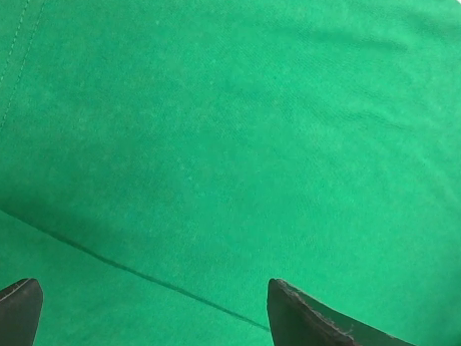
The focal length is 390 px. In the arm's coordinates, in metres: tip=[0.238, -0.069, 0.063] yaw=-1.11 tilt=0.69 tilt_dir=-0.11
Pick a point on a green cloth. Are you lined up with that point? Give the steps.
Green cloth: at (159, 146)
Where the gripper would land, going straight down: (110, 242)
Offset right in the image ~ 0.027 m
Offset up in the image ~ 0.047 m
Image right, in the arm's axes = (cos(yaw), sin(yaw)) = (cos(-1.11), sin(-1.11)) = (0.445, -0.896)
Image up, in the arm's axes = (-sin(yaw), cos(yaw)) = (0.896, 0.445)
Move = offset right * image right + offset up * image up = 0.027 * (0.445, -0.896) + 0.047 * (0.896, 0.445) = (0.054, -0.003) m
Goal = tip + move = (0.238, -0.069) + (0.054, -0.003) = (0.292, -0.072) m
Length of the move = sqrt(0.054**2 + (-0.003)**2) = 0.054 m
Lined up (within 0.02 m)? 0.054 >= 0.02, so no
